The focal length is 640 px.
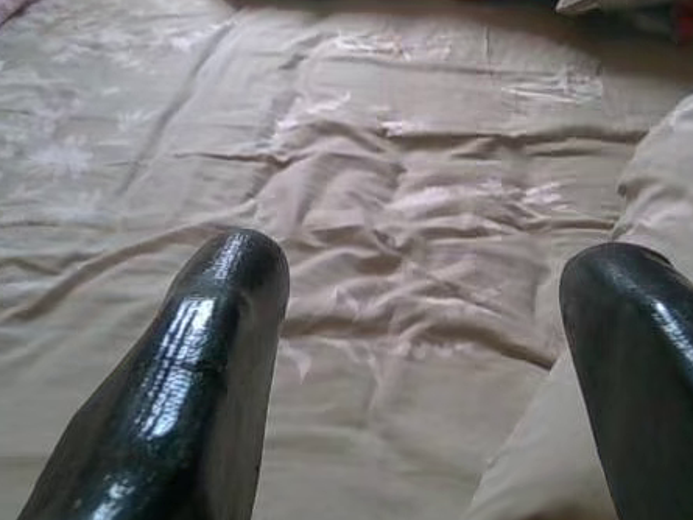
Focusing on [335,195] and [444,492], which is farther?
[335,195]

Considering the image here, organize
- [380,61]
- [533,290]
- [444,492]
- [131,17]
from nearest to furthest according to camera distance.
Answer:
[444,492] < [533,290] < [380,61] < [131,17]

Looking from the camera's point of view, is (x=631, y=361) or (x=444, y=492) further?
(x=444, y=492)

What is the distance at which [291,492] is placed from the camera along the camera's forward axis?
435 mm

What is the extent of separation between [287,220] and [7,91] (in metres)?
0.49

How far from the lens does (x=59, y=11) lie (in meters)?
1.06

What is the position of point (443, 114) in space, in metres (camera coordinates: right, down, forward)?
(0.127, -0.190, 0.816)

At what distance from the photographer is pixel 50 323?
554 mm

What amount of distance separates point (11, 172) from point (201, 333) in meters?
0.76

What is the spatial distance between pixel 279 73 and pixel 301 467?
0.61 meters

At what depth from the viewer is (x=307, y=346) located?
0.53m

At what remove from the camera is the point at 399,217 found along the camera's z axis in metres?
0.66

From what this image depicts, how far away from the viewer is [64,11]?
106.2cm

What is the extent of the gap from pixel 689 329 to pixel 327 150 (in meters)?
0.70

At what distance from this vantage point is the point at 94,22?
103.2 centimetres

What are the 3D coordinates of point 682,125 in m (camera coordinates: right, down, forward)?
(0.342, -0.137, 0.618)

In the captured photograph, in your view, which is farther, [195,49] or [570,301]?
[195,49]

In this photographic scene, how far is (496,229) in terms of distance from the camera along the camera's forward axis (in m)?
0.65

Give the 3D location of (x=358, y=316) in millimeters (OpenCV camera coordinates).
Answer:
(12, 50, 558)

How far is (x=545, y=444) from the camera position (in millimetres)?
358

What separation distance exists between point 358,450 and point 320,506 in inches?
2.00

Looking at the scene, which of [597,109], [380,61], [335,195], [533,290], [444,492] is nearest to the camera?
[444,492]

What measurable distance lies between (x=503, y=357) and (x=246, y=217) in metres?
0.30
